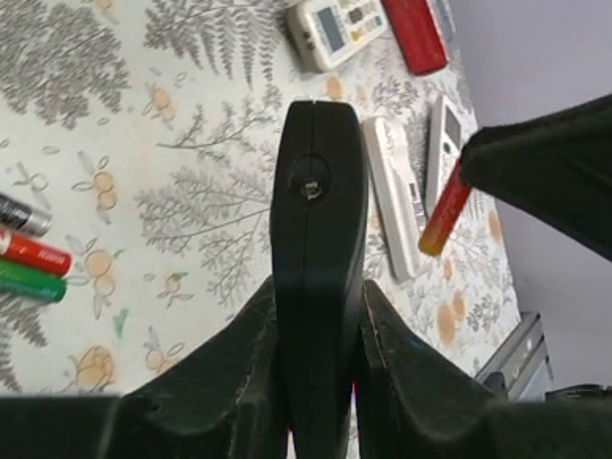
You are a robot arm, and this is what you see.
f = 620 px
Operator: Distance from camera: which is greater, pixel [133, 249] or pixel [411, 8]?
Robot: Pixel [411, 8]
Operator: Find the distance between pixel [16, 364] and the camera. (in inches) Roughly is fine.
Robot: 9 inches
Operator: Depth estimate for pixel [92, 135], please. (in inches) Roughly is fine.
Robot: 11 inches
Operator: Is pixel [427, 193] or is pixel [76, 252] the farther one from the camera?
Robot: Pixel [427, 193]
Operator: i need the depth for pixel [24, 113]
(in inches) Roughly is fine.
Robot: 10 inches
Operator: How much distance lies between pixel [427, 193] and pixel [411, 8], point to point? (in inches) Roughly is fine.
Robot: 7 inches
